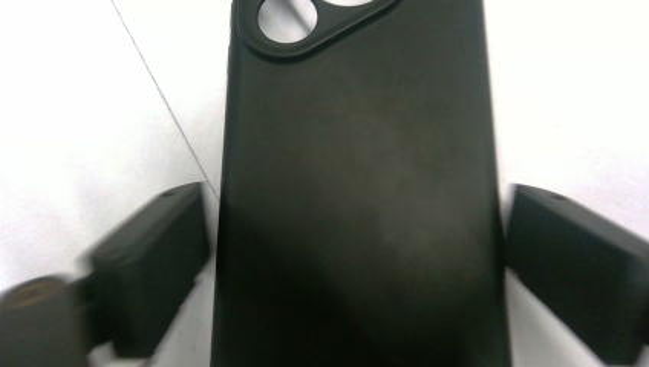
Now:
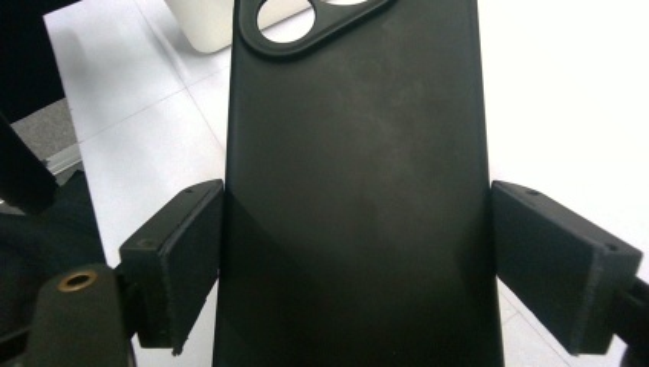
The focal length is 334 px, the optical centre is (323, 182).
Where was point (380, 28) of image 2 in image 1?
moved
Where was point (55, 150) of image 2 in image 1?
out of view
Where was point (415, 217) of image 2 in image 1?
moved
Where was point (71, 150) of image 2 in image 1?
out of view
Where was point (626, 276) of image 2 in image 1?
on the gripper
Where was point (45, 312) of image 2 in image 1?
on the gripper
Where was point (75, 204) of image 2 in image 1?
out of view
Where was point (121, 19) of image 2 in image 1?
out of view
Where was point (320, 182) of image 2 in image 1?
moved
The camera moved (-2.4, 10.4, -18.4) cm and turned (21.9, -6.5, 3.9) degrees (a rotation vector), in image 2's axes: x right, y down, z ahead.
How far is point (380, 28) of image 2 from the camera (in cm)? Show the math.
In image 1: it moved, so can't triangulate
Depth ≈ 8.7 cm
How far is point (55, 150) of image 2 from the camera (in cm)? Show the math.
In image 1: out of view, so can't triangulate
Depth ≈ 130.8 cm
